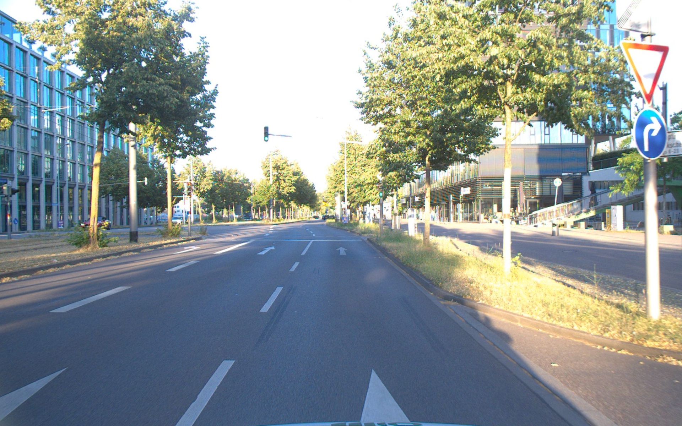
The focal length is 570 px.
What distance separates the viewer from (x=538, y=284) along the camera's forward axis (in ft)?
34.6

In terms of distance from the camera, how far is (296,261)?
17.7 metres

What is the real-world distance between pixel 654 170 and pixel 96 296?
33.0 m

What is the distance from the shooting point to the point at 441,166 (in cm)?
2233

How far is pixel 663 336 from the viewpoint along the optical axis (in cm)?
631

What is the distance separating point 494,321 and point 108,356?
4.97 m

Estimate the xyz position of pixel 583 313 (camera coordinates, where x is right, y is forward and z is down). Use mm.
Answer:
(3136, 7597, 1311)

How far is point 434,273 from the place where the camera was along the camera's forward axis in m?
12.5

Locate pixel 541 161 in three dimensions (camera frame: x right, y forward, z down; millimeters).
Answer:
(21893, 64380, -5125)

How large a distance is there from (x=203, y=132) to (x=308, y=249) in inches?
385

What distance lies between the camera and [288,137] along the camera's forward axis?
34.4 metres

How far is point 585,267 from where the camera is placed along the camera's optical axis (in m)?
16.1

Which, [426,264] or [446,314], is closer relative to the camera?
[446,314]

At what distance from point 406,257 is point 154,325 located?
10.0 metres

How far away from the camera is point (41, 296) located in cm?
1014

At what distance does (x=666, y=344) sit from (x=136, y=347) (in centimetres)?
581

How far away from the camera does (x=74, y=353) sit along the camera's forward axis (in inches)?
246

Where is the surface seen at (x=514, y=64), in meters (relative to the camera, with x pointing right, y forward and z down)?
(3.26, 11.14, -2.68)

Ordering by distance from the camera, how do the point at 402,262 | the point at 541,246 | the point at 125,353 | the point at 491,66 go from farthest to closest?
1. the point at 541,246
2. the point at 402,262
3. the point at 491,66
4. the point at 125,353

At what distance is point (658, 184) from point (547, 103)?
35.3 meters

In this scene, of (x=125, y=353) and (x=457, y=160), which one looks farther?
(x=457, y=160)

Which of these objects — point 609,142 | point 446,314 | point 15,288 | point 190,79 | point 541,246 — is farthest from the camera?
point 609,142

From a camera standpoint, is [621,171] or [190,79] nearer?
[190,79]
